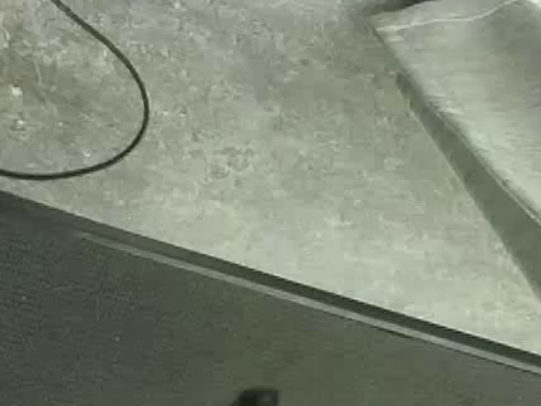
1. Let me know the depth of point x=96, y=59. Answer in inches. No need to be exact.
53 inches
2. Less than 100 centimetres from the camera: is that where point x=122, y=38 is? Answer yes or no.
no
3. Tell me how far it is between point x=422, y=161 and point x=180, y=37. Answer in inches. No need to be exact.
16 inches
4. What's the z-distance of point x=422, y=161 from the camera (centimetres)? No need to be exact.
143 centimetres
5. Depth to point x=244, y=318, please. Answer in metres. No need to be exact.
1.53 metres
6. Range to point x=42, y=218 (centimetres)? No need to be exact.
143 centimetres
